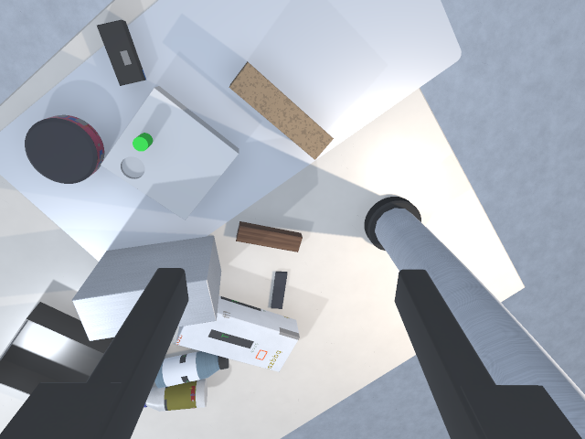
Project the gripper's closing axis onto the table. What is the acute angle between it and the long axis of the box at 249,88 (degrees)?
40

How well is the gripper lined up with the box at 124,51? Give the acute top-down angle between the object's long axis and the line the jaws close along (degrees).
78

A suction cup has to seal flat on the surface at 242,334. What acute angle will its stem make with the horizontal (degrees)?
90

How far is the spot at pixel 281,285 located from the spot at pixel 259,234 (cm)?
11.2

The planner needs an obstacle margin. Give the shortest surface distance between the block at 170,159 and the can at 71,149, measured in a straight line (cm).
0.4

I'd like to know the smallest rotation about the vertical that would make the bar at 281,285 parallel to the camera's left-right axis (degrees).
82

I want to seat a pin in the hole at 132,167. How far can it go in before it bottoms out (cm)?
0.6

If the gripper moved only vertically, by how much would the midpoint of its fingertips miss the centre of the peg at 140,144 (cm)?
14.6

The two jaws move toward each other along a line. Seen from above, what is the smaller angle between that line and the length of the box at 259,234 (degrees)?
15

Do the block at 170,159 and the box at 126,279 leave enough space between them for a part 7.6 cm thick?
No.

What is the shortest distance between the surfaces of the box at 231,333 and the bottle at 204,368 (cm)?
1.2

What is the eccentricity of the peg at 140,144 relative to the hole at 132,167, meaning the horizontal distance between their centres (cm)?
4.3

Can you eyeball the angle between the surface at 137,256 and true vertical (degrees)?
0

